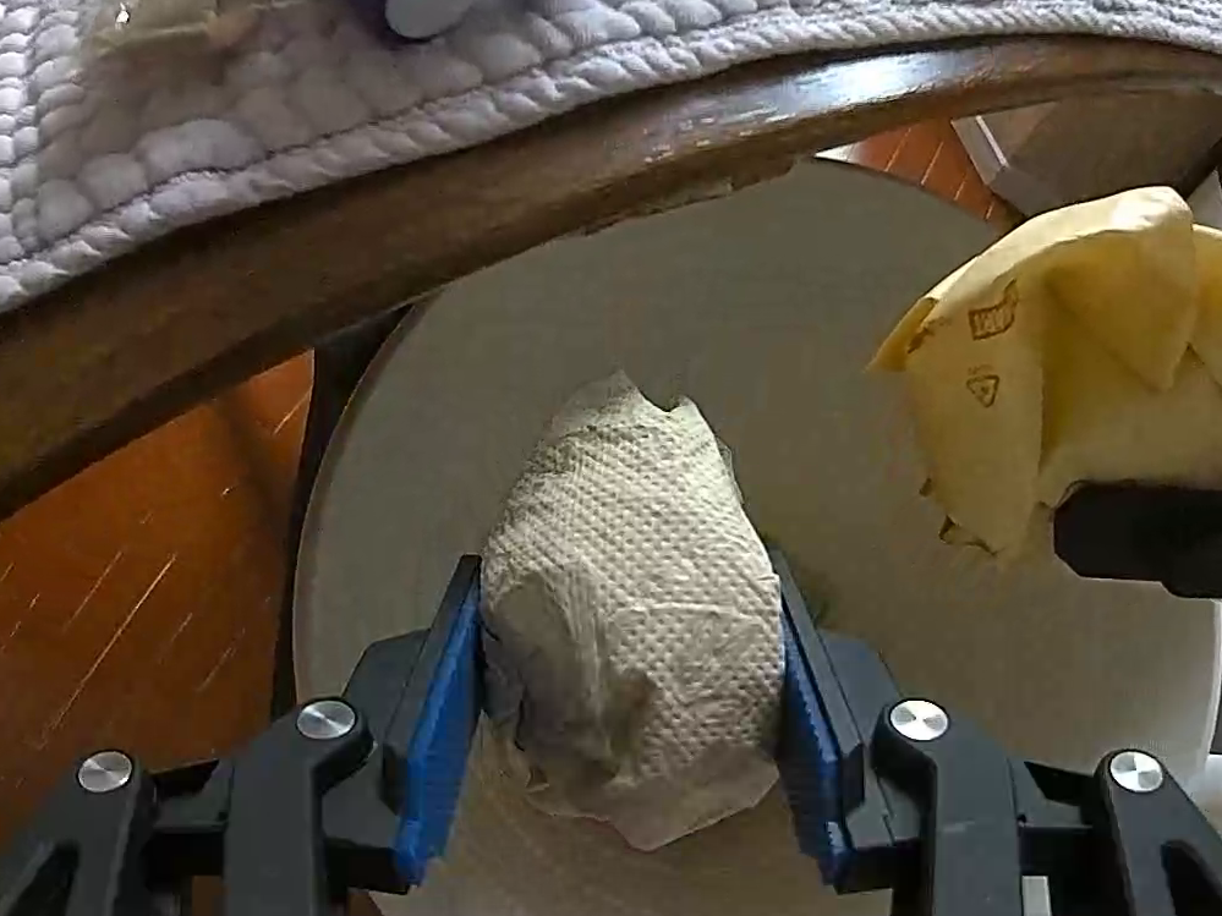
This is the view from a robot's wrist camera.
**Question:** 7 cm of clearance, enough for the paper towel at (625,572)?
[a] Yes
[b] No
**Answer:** [a]

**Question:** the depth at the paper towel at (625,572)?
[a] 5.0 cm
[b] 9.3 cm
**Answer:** [b]

